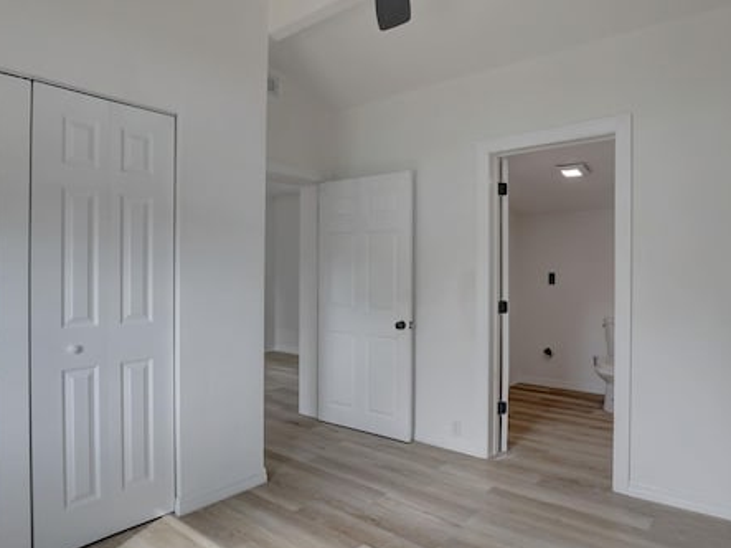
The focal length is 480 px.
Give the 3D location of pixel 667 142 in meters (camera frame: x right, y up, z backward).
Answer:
(1.66, 0.72, -2.51)

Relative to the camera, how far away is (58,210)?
2227 mm

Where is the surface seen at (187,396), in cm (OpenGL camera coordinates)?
(-92, -64, -263)

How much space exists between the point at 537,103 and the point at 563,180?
1605 mm

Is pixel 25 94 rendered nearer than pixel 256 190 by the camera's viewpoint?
Yes

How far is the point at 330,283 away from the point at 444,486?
1.83 metres

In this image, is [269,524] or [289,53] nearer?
[269,524]

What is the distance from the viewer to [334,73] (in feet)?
12.0

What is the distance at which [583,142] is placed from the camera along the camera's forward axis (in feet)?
9.34

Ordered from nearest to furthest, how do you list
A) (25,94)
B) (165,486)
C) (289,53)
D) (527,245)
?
(25,94) < (165,486) < (289,53) < (527,245)

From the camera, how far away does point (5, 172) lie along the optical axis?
2.10 meters

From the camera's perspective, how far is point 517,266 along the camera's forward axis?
548 centimetres

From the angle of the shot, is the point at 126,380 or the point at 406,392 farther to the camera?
the point at 406,392

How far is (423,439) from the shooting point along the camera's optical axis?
3541 millimetres

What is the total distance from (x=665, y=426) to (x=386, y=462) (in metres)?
1.70

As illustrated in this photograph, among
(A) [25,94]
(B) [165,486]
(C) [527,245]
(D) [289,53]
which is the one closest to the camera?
(A) [25,94]

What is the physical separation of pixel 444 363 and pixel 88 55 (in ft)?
8.91

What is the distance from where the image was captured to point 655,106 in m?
2.54

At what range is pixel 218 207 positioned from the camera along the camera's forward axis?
2734mm

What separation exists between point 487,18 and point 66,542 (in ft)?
11.3

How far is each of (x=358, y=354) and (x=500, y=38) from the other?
8.04ft

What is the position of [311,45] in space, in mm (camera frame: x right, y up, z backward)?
(-366, 1598, -3405)

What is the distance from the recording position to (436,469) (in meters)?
3.08
